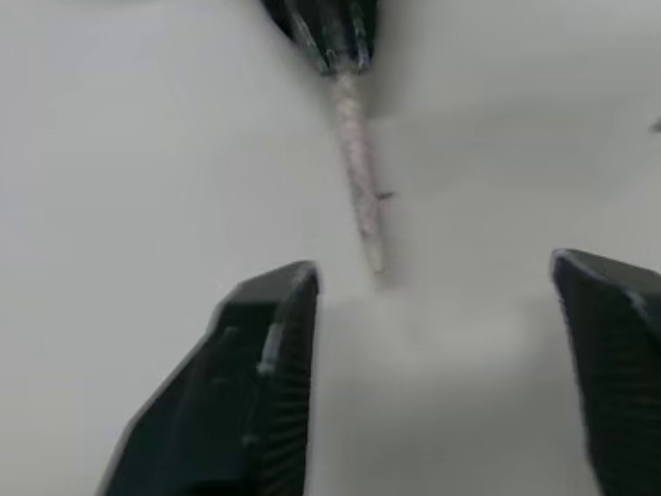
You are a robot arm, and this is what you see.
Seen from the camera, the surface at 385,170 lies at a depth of 13.4 cm.
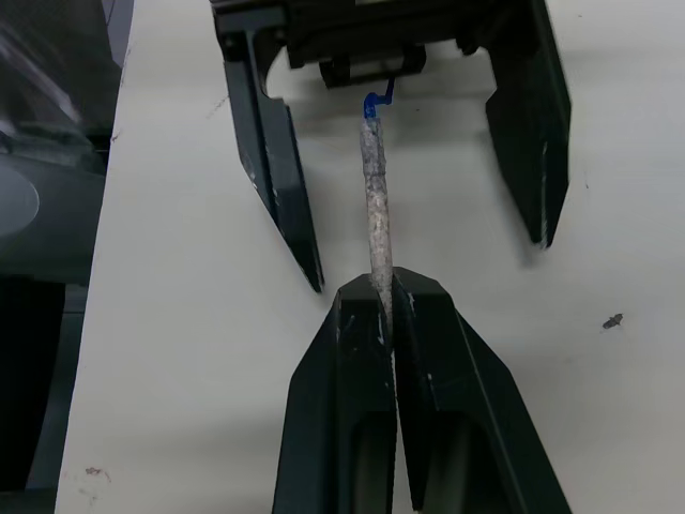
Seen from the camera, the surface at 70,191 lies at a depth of 30.8 cm.
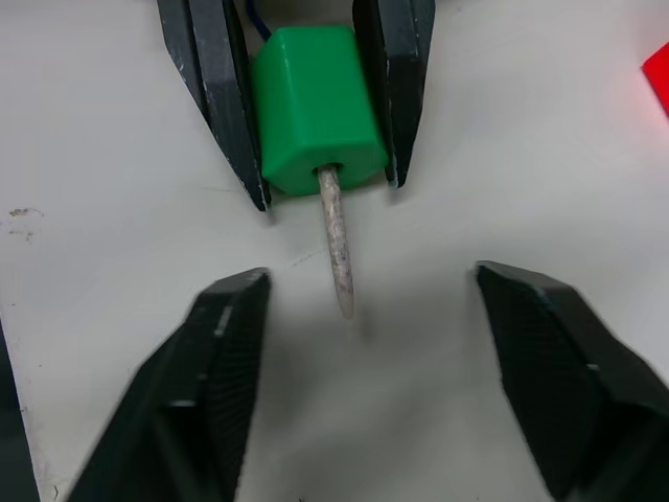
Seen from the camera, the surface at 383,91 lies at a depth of 9.5 cm.
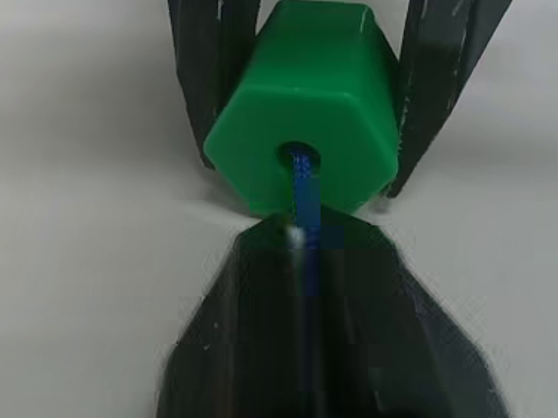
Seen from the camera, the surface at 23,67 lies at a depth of 12.8 cm.
